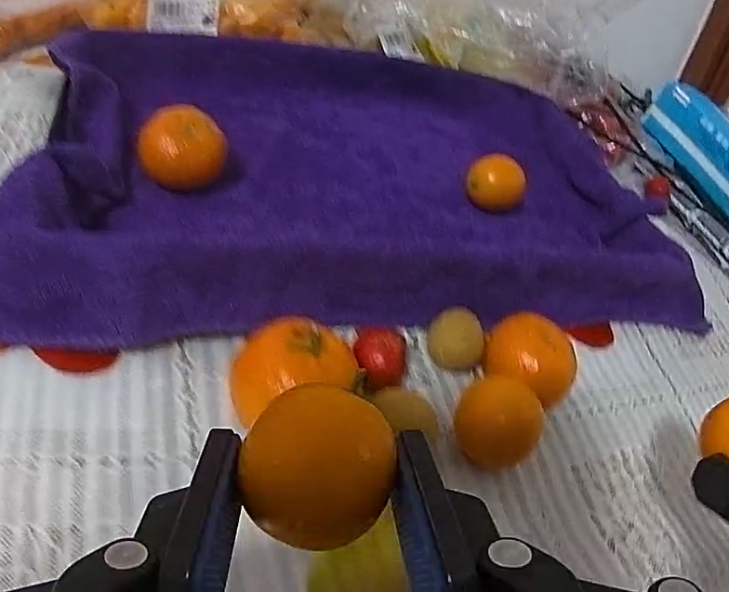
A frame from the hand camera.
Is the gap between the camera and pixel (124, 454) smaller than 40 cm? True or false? True
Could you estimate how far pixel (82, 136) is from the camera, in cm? 25.1
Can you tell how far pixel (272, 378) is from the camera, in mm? 170
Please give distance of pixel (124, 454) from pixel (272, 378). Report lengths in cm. 5.7
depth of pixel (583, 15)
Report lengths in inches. 14.5
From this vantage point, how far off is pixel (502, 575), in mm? 75
